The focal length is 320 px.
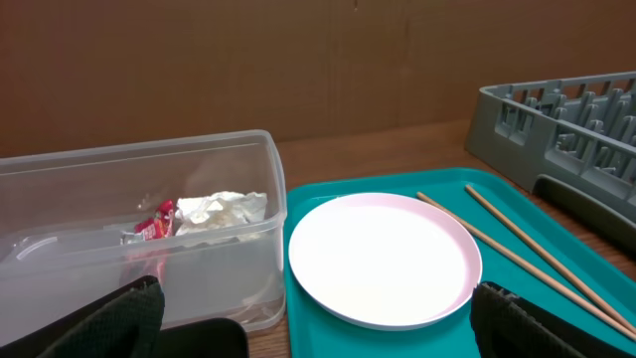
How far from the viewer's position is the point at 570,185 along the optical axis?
38.8 centimetres

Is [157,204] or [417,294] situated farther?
[157,204]

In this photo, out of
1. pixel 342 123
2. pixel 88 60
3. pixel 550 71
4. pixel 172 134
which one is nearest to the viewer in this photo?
pixel 88 60

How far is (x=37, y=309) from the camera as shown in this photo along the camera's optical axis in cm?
22.3

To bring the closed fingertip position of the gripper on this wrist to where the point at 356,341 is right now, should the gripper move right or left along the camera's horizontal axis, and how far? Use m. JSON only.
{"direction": "right", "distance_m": 0.031}

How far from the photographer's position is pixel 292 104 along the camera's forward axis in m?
0.592

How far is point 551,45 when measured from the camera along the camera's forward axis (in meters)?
0.647

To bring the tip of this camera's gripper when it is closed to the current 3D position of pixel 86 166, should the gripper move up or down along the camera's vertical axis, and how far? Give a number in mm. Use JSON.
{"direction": "up", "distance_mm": 49}

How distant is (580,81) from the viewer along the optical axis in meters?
0.555

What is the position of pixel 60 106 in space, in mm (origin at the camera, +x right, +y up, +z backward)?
(-416, 117, -512)

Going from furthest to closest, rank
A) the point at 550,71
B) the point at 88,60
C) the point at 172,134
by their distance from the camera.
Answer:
the point at 550,71 → the point at 172,134 → the point at 88,60

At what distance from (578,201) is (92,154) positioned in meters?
0.564

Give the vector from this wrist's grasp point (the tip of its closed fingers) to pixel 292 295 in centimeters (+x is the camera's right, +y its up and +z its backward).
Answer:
(-2.3, -7.1, -19.6)

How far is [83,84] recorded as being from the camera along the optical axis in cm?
50.3

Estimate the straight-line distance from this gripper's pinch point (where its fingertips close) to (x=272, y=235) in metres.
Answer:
0.146

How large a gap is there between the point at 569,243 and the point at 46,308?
470 mm

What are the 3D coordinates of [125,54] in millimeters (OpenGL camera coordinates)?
(-300, 194, -495)

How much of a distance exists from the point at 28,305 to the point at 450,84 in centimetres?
68.4

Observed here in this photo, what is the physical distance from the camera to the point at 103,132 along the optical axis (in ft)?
1.793

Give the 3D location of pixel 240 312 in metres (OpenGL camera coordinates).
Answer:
(-0.068, -0.115, -0.279)

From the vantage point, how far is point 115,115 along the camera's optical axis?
53.6 centimetres

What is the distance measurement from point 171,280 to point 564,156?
454 millimetres

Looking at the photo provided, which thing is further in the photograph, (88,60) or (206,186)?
(88,60)

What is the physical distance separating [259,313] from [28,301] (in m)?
0.162

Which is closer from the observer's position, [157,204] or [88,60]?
[157,204]

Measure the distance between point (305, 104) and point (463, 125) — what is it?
33.0cm

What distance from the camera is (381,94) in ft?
2.035
